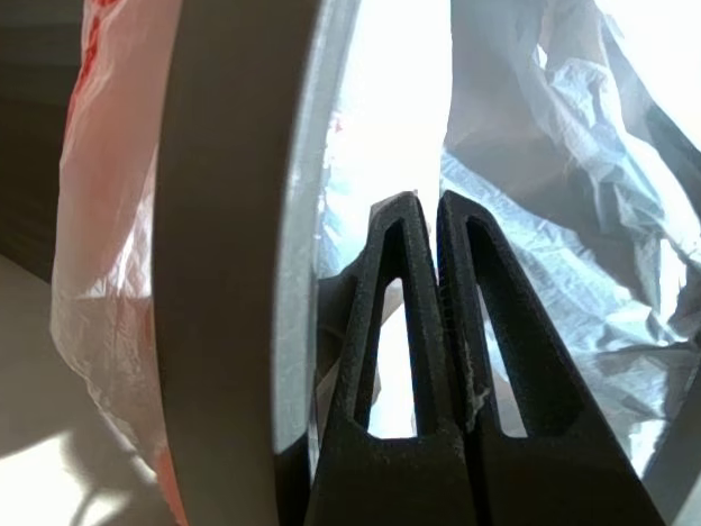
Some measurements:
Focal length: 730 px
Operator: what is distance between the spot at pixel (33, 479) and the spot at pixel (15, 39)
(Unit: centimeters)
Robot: 23.9
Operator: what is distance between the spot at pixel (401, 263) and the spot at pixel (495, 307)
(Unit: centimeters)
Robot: 1.6
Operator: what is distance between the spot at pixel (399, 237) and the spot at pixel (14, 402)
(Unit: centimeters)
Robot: 31.1
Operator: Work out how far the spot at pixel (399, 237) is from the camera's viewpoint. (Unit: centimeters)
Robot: 11.7
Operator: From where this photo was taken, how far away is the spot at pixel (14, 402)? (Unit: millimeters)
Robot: 365
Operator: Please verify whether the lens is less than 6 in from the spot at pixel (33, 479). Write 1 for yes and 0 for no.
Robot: 0
